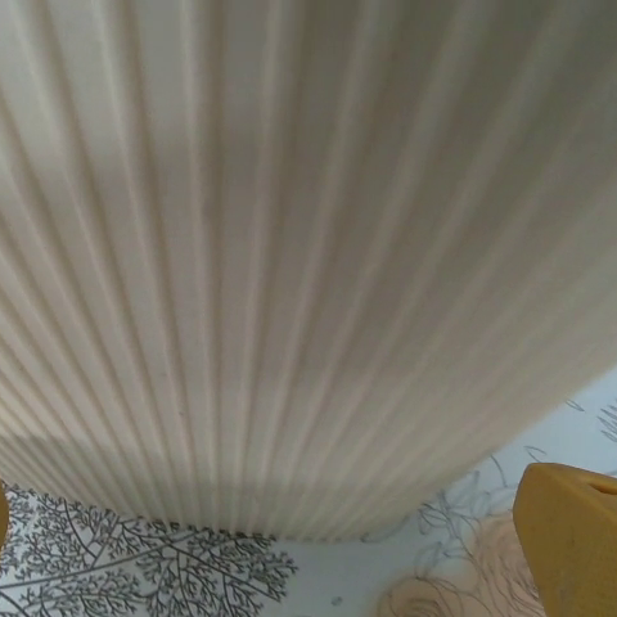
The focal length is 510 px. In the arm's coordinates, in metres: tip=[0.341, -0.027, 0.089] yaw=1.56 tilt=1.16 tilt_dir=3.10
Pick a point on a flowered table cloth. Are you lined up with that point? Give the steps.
Flowered table cloth: at (73, 559)
Spot straight below the gripper: (245, 584)
Error right in the image ≈ -0.052 m
Error up in the image ≈ 0.006 m
Image right, in the arm's axes = (cos(yaw), sin(yaw)) = (cos(1.56), sin(1.56)) = (0.011, 1.000)
Image up, in the arm's axes = (-sin(yaw), cos(yaw)) = (-1.000, 0.011)
Move = error right × image right + error up × image up = -0.052 × (0.011, 1.000) + 0.006 × (-1.000, 0.011) = (-0.007, -0.052) m
Goal = tip + move = (0.341, -0.027) + (-0.007, -0.052) = (0.334, -0.079) m
Length of the move = √((-0.007)² + (-0.052)²) = 0.052 m
Lined up (within 0.02 m)? 0.052 ≥ 0.02, so no
